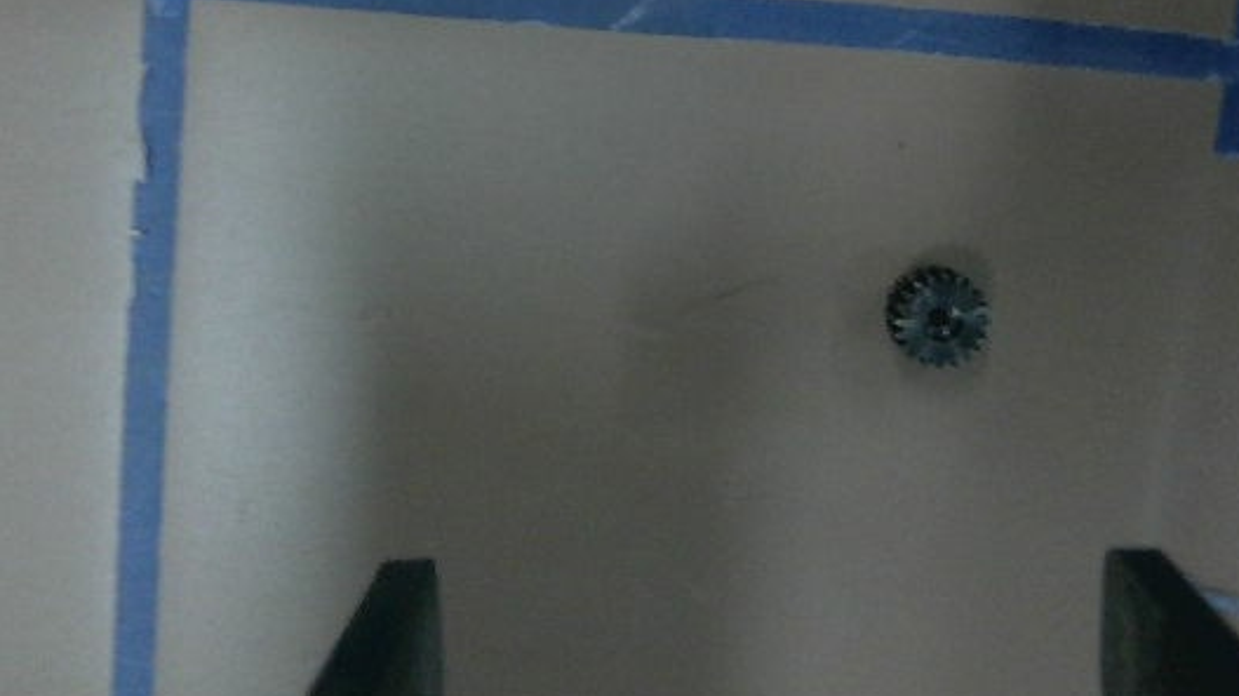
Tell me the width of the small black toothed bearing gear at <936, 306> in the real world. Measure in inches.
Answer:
About 0.9 in.
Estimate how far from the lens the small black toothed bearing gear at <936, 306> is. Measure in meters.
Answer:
Roughly 0.247 m from the viewpoint.
